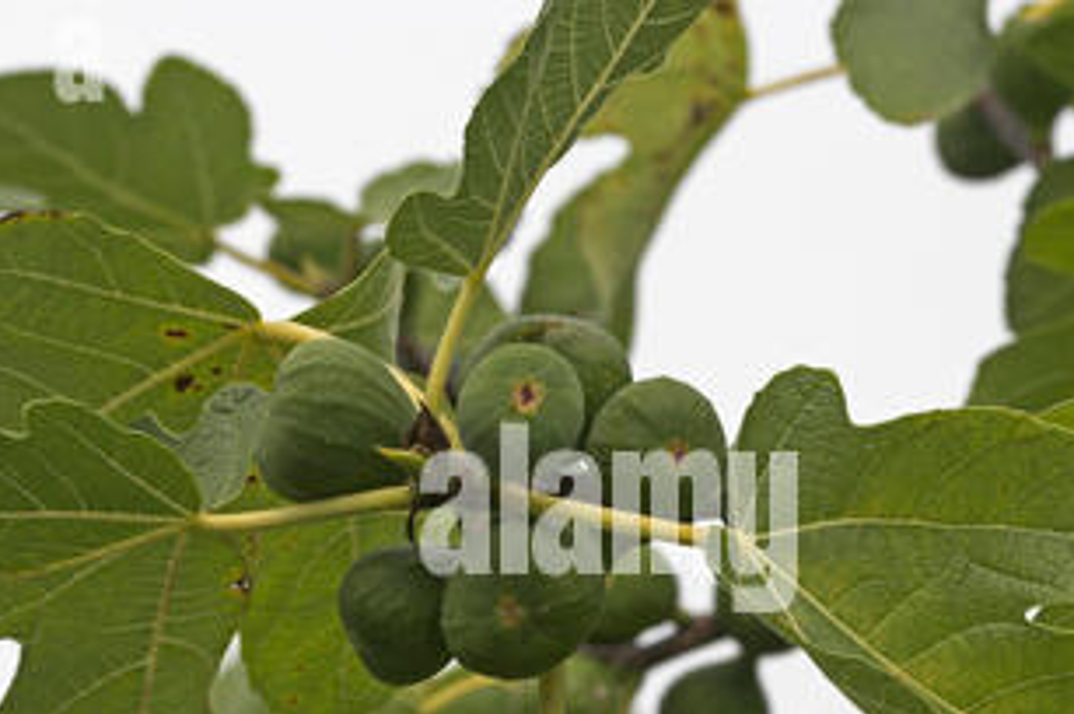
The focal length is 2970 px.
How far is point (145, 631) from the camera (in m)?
0.794
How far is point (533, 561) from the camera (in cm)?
68.5
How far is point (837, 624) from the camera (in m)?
0.680
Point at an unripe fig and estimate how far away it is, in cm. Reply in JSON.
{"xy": [334, 421], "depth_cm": 69.0}
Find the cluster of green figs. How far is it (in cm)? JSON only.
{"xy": [530, 603], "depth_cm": 68.3}
